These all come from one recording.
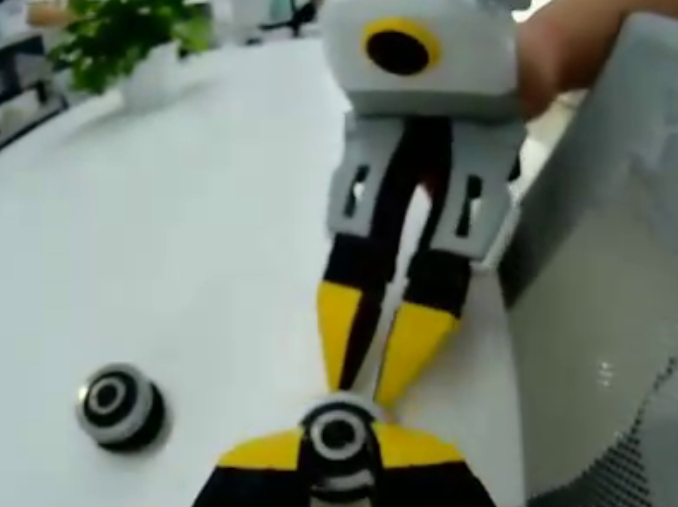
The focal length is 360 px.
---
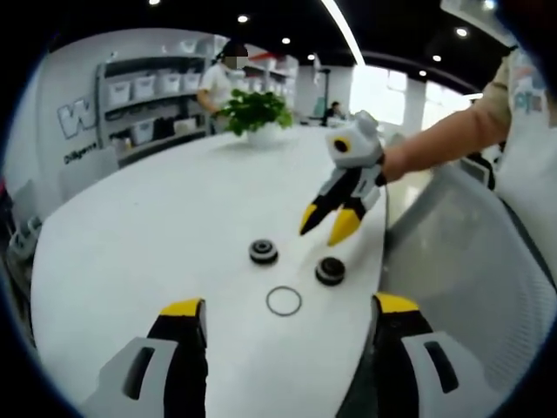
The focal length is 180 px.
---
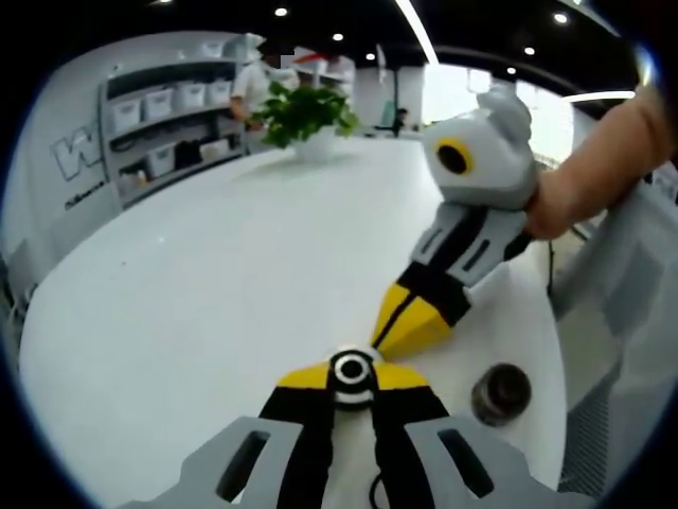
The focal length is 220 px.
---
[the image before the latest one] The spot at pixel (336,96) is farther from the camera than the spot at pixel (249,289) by 388.1 centimeters.
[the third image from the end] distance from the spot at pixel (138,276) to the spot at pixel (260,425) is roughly 14.5 centimeters
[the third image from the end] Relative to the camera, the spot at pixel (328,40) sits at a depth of 11.7 centimeters.
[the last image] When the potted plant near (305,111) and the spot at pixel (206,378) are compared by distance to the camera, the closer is the spot at pixel (206,378).
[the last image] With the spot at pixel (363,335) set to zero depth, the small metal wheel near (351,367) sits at -4.3 centimeters.
